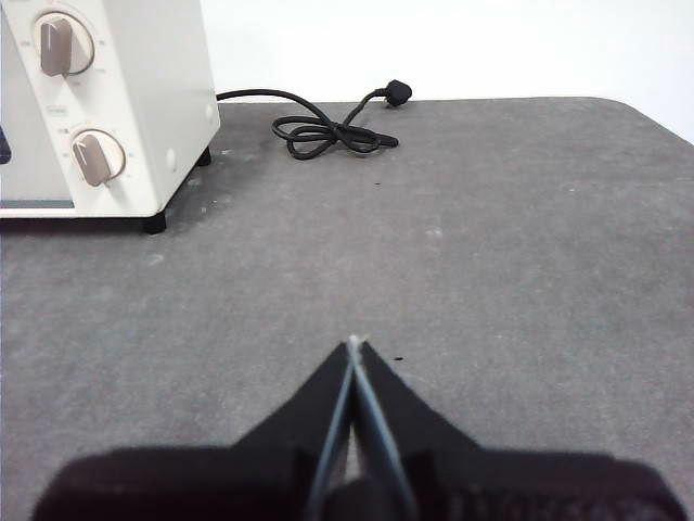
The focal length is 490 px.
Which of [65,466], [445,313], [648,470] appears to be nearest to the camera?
[648,470]

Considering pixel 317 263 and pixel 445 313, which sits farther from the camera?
pixel 317 263

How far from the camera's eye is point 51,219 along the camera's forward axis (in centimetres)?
43.0

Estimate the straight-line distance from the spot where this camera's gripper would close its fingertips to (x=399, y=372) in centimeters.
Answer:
15.4

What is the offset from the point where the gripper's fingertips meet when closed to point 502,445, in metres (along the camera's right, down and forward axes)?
(0.072, 0.066, 0.108)

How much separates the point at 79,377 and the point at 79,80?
18.9 cm

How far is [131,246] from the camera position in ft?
1.293

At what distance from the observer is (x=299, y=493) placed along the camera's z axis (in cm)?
6.2

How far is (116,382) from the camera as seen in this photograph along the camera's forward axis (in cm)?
27.6

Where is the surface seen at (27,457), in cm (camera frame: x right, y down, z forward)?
(-15.9, 9.6, 23.6)

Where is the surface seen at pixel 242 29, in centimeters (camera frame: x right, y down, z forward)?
(-15.5, -31.3, 67.2)

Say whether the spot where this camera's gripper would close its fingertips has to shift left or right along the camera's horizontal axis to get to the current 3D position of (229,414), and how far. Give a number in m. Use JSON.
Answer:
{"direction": "left", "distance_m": 0.066}

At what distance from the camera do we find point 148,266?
372 mm

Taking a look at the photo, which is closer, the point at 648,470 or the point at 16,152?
the point at 648,470

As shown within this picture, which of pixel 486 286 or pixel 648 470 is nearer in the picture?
pixel 648 470

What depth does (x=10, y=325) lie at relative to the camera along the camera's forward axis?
31.6 cm

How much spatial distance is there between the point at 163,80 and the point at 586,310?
0.352m

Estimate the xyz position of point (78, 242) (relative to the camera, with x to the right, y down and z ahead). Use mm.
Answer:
(-225, -13, 399)

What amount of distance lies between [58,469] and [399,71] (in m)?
0.632

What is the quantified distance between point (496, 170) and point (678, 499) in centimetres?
35.7

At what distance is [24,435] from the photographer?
0.810ft

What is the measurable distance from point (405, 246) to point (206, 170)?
250 millimetres

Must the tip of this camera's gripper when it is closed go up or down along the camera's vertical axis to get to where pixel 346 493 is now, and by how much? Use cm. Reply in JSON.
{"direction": "down", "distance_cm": 7.0}

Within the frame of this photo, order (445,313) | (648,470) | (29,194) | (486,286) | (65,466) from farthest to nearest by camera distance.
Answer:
(29,194) > (486,286) > (445,313) > (65,466) > (648,470)

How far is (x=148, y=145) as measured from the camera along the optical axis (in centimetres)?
35.7

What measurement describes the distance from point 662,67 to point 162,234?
2.313 ft

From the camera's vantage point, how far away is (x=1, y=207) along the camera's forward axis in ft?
1.231
